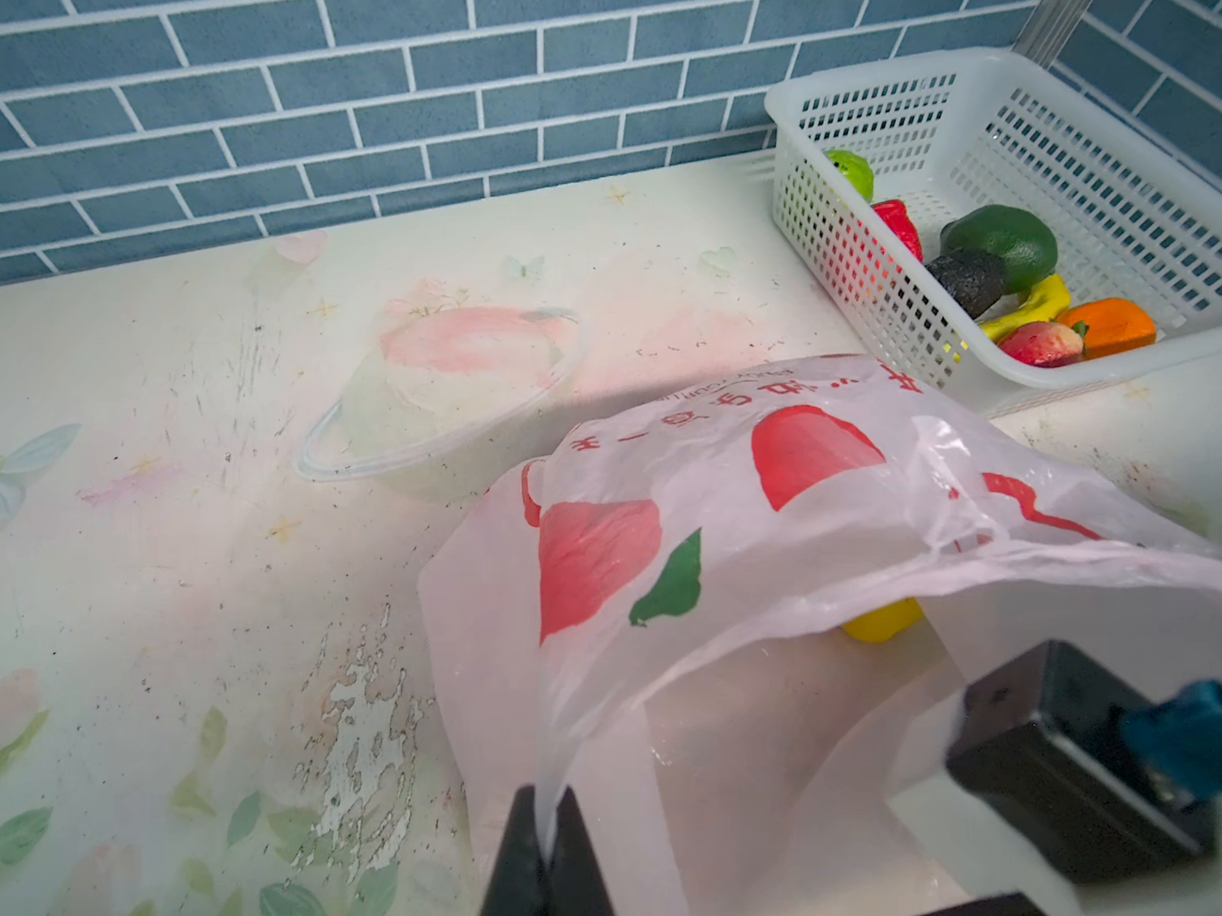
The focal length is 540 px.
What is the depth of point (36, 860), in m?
0.308
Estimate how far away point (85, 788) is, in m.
0.325
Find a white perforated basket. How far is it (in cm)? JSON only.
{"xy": [877, 70], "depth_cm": 51.2}
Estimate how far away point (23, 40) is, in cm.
43.0
